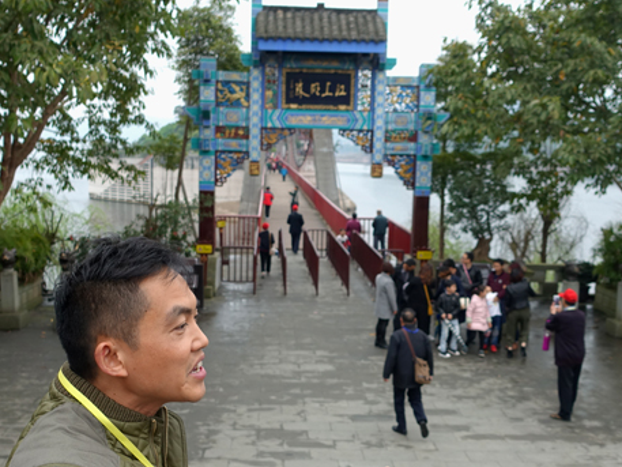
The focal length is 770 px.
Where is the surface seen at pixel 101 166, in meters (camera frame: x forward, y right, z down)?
(15.28, -4.16, -1.32)

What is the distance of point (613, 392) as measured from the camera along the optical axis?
30.6ft

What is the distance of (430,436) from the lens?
7.60 m

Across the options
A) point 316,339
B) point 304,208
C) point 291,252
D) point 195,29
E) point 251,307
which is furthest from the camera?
point 304,208

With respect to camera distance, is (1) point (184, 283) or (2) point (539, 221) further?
(2) point (539, 221)

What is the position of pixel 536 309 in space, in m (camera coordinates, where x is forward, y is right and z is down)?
(14.96, 4.42, 1.49)

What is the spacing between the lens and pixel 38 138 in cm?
1282

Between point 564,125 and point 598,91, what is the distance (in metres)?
0.76

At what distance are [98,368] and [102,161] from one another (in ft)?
47.2

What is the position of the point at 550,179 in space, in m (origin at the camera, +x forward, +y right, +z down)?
(15.02, 4.68, -1.06)

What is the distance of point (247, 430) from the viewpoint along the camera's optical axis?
7627 mm

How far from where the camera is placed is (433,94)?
51.8 feet

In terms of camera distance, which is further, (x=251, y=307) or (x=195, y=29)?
(x=195, y=29)

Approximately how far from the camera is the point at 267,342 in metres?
11.6

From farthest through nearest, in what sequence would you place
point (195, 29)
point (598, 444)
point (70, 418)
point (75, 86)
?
point (195, 29) > point (75, 86) > point (598, 444) > point (70, 418)

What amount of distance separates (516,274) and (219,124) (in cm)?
715

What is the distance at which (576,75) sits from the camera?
39.9 feet

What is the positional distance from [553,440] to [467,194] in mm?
11371

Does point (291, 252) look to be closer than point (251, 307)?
No

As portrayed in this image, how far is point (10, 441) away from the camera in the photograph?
23.6 feet

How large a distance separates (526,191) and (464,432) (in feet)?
32.4

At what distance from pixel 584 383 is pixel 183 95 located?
13.4m

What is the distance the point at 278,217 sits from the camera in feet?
95.0
